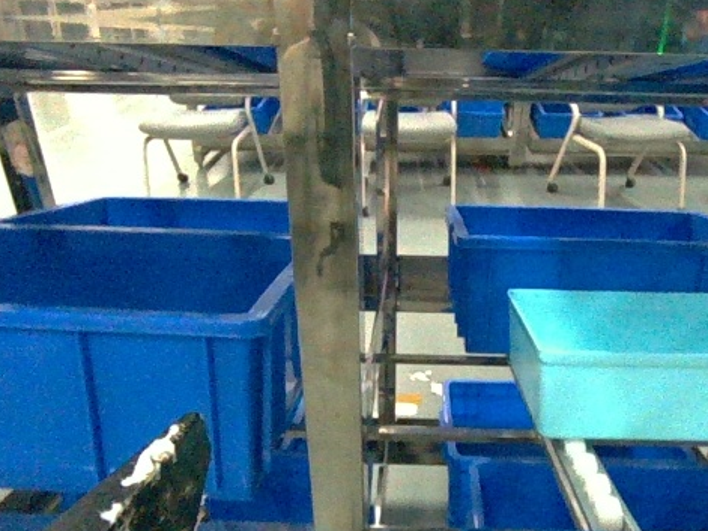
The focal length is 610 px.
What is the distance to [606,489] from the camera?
1.775 ft

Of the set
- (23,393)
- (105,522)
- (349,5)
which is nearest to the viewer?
(105,522)

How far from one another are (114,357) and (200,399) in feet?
0.243

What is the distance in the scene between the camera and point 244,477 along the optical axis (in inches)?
20.46

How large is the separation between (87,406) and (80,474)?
73 millimetres

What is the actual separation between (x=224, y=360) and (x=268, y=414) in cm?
7.8

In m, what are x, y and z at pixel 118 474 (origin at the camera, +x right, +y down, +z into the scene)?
(-0.031, 0.028, 0.082)

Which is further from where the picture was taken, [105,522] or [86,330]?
[86,330]

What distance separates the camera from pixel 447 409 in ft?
3.984

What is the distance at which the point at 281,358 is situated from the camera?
58.1 centimetres

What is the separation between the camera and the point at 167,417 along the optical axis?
1.665 ft

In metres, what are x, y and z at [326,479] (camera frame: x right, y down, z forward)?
(-0.019, 0.150, 0.425)

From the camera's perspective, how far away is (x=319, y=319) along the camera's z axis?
367mm

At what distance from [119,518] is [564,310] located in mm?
803

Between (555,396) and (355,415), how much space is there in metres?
0.293

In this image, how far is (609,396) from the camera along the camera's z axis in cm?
59.7

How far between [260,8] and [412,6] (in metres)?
0.074

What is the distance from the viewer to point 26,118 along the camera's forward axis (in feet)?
3.741

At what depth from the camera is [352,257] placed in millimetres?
349

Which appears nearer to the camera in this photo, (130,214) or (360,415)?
(360,415)

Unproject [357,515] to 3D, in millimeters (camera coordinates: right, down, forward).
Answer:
(2, 184, 441)

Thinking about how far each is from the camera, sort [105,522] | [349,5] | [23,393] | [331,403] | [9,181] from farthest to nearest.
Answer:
[9,181]
[23,393]
[331,403]
[349,5]
[105,522]
